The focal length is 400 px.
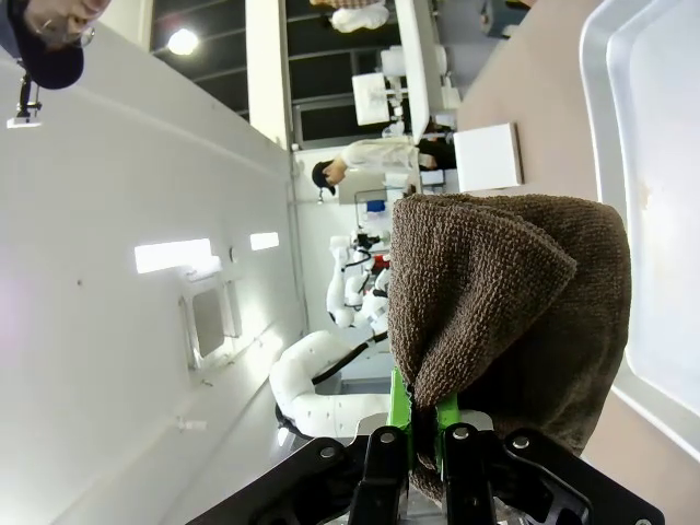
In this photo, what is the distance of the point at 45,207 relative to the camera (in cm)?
149.2

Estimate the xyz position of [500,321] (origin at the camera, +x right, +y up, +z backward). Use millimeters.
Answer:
(45, -13, -109)

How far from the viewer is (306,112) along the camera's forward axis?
5.903m

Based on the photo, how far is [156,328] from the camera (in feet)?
7.743

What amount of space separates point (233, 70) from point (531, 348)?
20.501 feet

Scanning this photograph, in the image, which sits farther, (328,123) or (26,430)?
(328,123)

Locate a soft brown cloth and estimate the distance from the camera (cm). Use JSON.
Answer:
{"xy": [503, 296], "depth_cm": 10.8}

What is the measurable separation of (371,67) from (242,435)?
5382mm

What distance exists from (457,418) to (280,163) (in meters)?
5.903

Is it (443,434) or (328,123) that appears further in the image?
(328,123)

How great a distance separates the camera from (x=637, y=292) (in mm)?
302

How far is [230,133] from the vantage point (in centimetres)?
392.0

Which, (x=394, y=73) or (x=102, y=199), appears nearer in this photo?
(x=102, y=199)

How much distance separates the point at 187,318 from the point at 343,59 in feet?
15.800

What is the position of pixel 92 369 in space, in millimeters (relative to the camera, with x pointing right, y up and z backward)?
(-1276, -479, -1708)

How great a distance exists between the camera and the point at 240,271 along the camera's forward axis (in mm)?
3841

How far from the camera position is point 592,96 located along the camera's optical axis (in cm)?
30.4

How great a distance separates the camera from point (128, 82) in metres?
2.132
